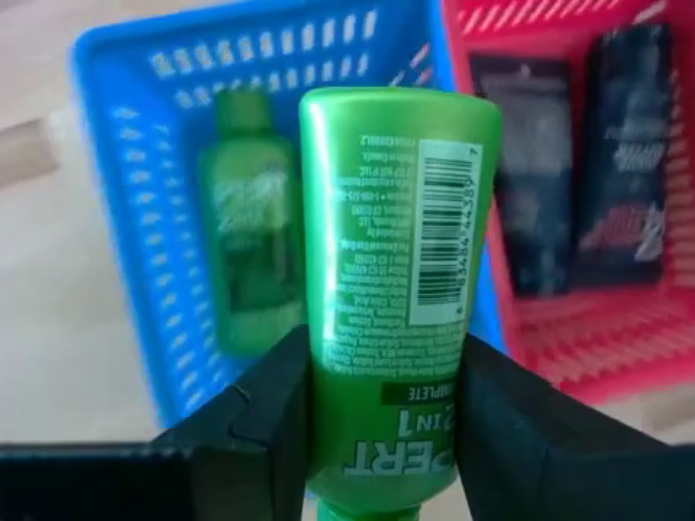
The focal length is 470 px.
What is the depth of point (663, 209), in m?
0.192
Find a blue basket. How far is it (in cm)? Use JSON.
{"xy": [178, 159], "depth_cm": 17.4}
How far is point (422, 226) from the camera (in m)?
0.074
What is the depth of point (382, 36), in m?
0.164
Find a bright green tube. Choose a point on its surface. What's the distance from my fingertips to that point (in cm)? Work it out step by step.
Where the fingertips would meet: pixel (376, 346), depth ≈ 11.0 cm
Bright green tube: pixel (400, 230), depth ≈ 7.4 cm
Forward = object depth − fingertip depth = 7.4 − 11.0 = -3.6 cm
Right of the fingertips ≈ 0.1 cm
Down from the fingertips ≈ -2.4 cm
Straight-line distance = √(forward² + right² + down²) = √((-3.6)² + 0.1² + (-2.4)²) = 4.3 cm
